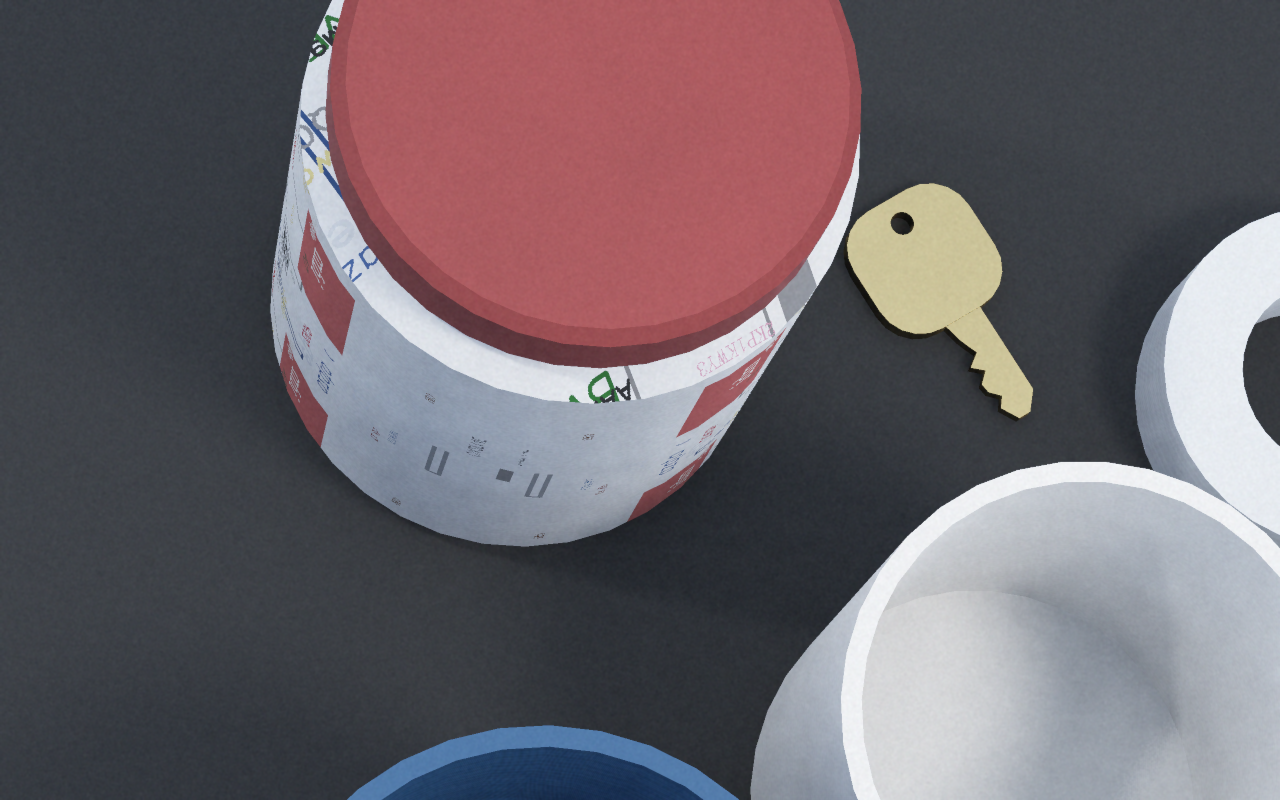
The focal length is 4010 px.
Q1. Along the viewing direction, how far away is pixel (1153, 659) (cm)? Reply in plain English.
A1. Approximately 64.9 cm.

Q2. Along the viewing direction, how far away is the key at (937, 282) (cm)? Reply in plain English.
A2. Approximately 67.0 cm.

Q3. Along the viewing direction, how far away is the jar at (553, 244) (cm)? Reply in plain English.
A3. Approximately 54.3 cm.

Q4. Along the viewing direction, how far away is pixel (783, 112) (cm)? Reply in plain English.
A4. Approximately 55.2 cm.

